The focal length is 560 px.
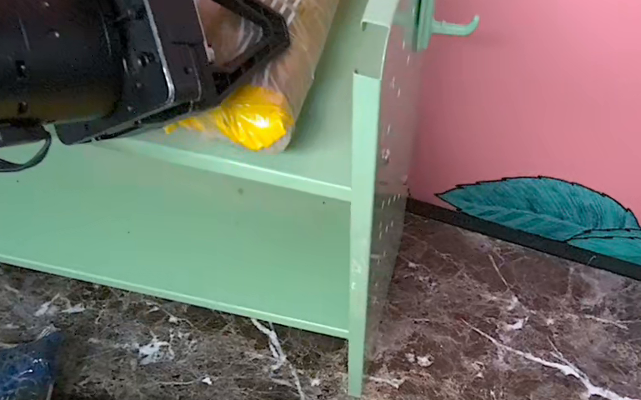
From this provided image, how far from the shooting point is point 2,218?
51.0 cm

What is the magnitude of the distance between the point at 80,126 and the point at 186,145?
67mm

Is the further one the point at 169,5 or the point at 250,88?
the point at 250,88

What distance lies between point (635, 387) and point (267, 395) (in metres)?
0.365

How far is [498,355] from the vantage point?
0.535m

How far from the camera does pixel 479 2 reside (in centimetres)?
51.5

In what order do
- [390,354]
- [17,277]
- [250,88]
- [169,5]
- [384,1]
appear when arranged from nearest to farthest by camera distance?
[169,5]
[384,1]
[250,88]
[390,354]
[17,277]

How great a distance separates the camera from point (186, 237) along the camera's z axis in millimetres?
488

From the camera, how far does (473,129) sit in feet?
1.982

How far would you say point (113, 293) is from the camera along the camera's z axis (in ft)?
2.000

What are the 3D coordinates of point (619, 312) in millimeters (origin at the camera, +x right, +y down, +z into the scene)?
(326, 113, 556)

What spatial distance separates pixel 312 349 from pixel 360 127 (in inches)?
12.90

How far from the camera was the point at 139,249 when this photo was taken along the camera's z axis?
1.588 ft

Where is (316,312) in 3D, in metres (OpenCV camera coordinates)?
(-0.001, 0.084, 0.436)

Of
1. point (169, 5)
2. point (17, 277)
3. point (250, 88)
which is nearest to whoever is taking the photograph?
point (169, 5)

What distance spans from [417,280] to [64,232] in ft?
1.066

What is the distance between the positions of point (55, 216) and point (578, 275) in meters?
0.508

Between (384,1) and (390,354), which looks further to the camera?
(390,354)

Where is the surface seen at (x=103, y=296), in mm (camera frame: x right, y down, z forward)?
(-210, 97, 608)

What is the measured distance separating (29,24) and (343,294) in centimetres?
27.6

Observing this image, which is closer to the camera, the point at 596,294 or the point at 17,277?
the point at 596,294

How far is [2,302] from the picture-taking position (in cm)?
61.1

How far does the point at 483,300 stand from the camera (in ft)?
1.894
